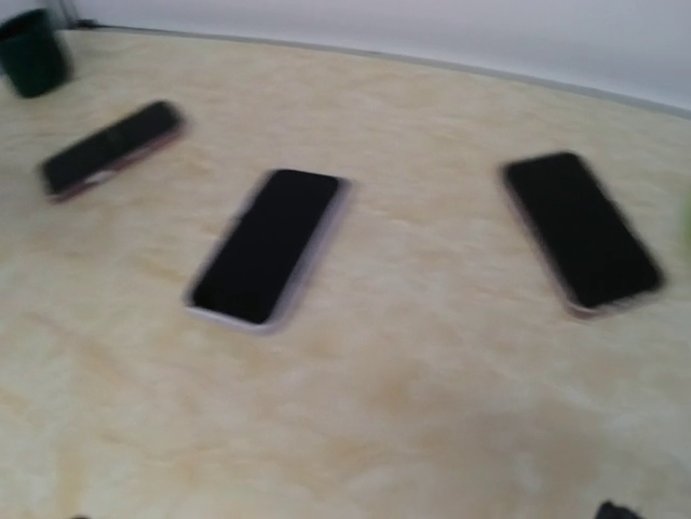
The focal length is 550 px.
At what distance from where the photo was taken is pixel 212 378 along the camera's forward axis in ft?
1.133

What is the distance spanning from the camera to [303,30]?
0.638 m

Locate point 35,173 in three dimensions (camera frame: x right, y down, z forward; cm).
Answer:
(-31.5, -8.9, 52.1)

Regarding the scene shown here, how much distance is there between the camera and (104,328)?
38.2cm

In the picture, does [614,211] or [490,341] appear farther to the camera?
[614,211]

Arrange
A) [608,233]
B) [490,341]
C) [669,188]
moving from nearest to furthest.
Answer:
[490,341]
[608,233]
[669,188]

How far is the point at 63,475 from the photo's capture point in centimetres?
31.0

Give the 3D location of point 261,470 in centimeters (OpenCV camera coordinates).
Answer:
(-4.5, 12.1, 30.2)

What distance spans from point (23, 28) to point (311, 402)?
0.628 metres

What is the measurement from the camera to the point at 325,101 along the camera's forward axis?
531 mm

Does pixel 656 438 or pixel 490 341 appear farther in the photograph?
pixel 490 341

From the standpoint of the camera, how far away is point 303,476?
29.8 centimetres

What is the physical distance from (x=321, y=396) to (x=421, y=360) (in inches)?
2.59

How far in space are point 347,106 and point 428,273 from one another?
21.8 centimetres

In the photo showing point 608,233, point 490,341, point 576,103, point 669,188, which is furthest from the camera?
point 576,103

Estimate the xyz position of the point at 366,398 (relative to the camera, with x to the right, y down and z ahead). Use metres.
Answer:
(0.016, 0.083, 0.325)

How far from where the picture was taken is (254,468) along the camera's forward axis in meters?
0.304

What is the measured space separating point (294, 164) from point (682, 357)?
1.099 ft

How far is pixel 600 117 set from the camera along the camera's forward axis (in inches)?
18.51

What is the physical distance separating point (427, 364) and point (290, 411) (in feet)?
0.288

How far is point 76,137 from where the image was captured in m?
0.553

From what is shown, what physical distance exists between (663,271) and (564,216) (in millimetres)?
81

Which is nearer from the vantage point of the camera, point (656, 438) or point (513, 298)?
point (656, 438)
